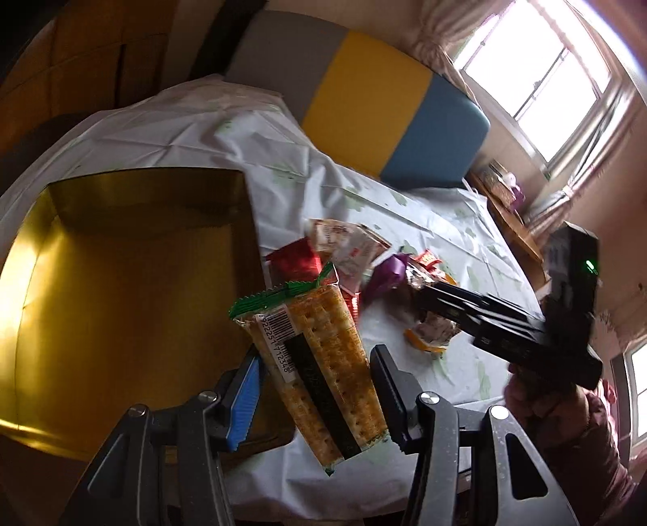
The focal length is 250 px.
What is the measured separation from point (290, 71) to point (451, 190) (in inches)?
31.96

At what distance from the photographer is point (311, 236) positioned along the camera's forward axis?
0.30 meters

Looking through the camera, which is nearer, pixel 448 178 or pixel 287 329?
pixel 287 329

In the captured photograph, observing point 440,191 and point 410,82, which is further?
point 440,191

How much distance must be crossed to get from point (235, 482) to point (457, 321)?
21.3 centimetres

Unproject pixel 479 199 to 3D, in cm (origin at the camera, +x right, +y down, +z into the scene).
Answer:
(70.8, -36.4, 87.9)

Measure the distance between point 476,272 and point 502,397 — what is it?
11.17 inches

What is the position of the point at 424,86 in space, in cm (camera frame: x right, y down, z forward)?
(42.0, -77.2, 68.5)

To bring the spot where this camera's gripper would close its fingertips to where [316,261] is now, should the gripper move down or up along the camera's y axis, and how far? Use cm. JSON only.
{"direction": "up", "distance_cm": 5.6}

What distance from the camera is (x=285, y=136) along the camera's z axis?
0.45 metres

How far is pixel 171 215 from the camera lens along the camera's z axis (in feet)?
0.81

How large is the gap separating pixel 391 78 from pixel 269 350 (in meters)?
1.03

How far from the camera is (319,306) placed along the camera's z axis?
0.358 feet

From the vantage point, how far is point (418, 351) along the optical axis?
0.28 metres

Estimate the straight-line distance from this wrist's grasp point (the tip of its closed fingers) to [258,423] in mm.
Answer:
100

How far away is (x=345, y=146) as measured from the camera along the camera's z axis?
2.883 ft

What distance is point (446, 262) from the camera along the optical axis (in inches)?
17.19

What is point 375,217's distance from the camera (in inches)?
15.74

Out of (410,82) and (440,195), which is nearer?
(410,82)

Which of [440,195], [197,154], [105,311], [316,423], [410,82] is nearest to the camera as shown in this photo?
[316,423]

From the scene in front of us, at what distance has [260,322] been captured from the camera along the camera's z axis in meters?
0.10

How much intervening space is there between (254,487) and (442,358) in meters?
0.27

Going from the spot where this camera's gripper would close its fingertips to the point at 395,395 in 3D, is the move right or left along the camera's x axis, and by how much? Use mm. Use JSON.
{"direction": "right", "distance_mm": 27}

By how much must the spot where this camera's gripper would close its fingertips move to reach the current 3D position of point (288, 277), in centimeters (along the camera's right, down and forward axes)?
(-2.8, -4.0, 11.4)

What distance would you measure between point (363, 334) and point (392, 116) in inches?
35.71

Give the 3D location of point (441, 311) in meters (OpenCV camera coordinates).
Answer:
(0.097, 0.022, 0.178)

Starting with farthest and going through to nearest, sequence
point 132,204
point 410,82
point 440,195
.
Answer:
1. point 440,195
2. point 410,82
3. point 132,204
